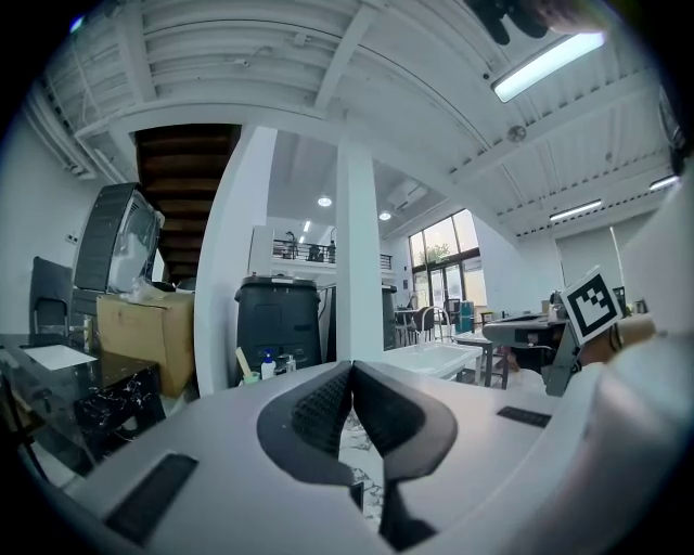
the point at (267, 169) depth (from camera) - 7.6 feet
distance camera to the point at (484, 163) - 4.6 feet
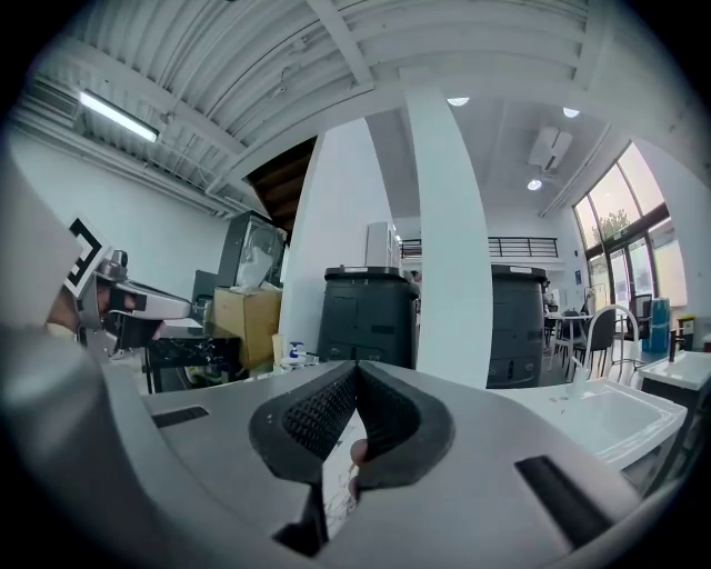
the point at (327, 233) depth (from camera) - 4.4 feet
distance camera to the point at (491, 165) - 10.1 feet
